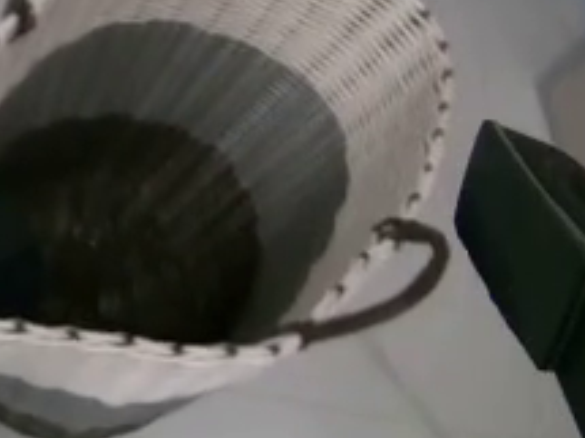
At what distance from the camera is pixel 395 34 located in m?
0.854

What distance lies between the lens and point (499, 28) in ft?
5.270

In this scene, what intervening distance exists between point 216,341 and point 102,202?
22.2 cm

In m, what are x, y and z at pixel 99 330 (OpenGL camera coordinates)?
(-0.225, -0.131, -1.012)

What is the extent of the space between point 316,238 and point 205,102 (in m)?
0.205

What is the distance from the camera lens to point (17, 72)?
0.689 meters

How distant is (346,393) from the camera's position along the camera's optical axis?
1.155 metres

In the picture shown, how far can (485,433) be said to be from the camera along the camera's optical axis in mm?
1227

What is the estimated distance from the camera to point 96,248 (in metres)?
1.049

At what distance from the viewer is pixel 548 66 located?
63.89 inches

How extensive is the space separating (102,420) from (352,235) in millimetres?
271

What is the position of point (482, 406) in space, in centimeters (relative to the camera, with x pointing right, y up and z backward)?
(23.3, -24.2, -124.5)

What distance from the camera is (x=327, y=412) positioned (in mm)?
1130

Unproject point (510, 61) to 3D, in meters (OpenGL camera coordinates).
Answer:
(0.347, 0.265, -1.586)

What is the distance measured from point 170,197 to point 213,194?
2.32 inches

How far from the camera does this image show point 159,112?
96.5 centimetres

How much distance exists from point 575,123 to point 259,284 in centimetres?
76.1
